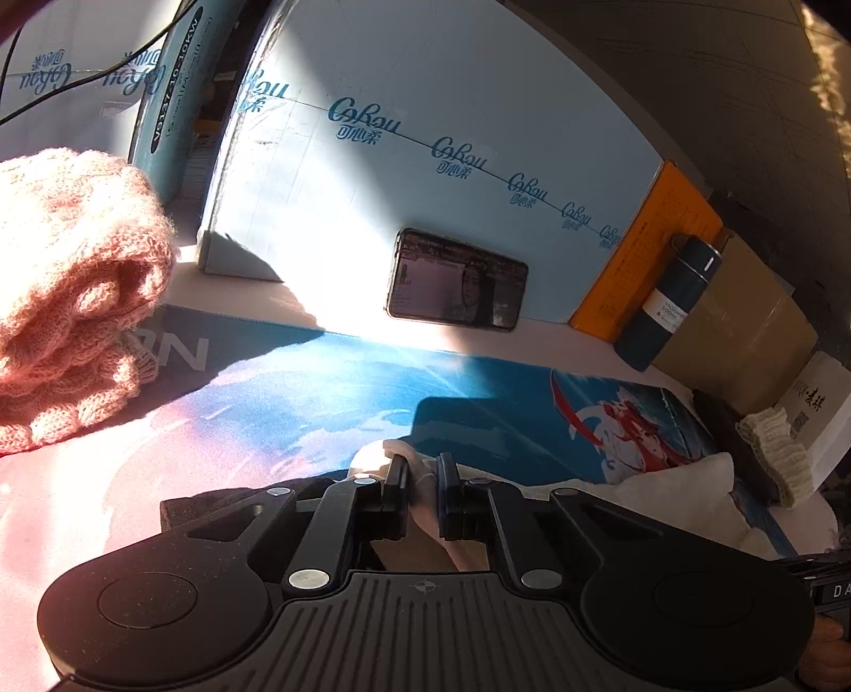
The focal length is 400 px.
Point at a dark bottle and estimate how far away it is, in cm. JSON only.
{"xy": [670, 298], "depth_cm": 49.1}
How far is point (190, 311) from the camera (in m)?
0.222
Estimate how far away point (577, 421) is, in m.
0.327
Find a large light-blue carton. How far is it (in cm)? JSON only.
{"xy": [426, 133], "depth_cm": 26.2}
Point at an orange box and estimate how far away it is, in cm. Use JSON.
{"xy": [639, 256], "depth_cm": 49.6}
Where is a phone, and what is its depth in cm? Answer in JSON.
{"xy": [458, 282], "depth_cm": 35.4}
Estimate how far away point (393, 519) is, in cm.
9.8
